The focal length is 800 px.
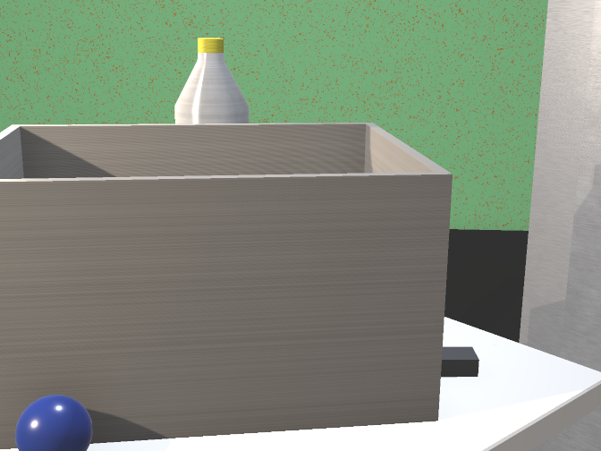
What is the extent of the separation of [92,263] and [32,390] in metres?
0.117

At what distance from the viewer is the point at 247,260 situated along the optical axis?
63.9cm

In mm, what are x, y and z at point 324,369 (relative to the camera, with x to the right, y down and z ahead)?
(20, 120, 672)

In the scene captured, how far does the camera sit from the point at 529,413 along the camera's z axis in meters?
0.713

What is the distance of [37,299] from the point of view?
62.5cm

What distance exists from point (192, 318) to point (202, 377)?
2.06 inches

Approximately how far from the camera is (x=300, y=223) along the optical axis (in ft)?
2.088

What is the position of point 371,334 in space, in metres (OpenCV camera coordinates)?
(0.059, 0.091, 0.670)

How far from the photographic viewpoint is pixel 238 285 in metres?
0.643

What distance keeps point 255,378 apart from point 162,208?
163mm

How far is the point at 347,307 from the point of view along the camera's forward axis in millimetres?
660

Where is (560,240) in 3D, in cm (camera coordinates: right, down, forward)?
(62.8, 3.6, 192.7)

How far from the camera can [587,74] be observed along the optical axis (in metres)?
1.803

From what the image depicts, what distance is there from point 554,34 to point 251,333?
1.448 m

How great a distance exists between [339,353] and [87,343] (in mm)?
204

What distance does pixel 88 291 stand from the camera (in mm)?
629

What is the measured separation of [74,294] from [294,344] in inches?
7.08

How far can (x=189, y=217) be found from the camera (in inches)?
24.55
